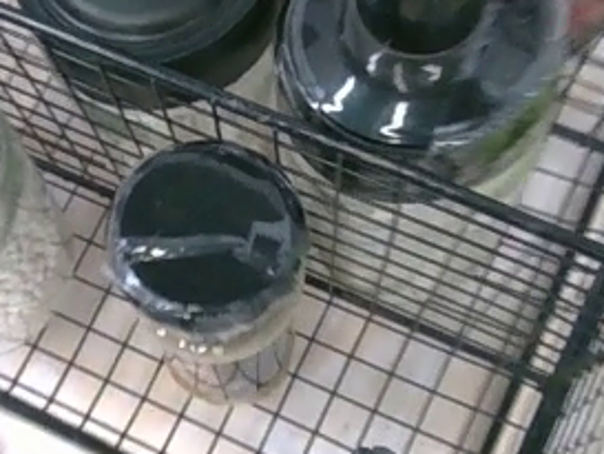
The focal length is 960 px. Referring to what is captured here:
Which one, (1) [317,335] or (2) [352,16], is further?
(1) [317,335]

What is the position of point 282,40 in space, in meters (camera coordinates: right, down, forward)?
(-0.005, -0.038, 0.202)

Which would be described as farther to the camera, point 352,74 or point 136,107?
point 136,107

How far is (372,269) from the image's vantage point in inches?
10.30

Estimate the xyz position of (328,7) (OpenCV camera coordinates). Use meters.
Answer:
(0.004, -0.043, 0.200)

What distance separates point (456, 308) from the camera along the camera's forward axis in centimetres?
31.2

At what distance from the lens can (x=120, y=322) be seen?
33.3 cm

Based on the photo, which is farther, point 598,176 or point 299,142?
point 598,176

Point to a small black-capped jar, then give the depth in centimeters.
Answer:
(204, 253), 19.2 centimeters

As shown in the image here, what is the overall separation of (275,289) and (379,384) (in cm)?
14.2

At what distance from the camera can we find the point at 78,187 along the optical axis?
0.338 meters

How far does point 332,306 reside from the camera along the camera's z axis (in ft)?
1.086

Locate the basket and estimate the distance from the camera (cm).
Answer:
(558, 238), 18.0 cm

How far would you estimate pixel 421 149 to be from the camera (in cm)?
19.5

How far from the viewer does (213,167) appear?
0.197 metres

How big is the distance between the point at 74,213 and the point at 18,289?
3.17 inches

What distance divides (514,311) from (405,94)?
0.483 feet

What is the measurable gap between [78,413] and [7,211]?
4.52 inches

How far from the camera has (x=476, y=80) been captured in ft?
0.639
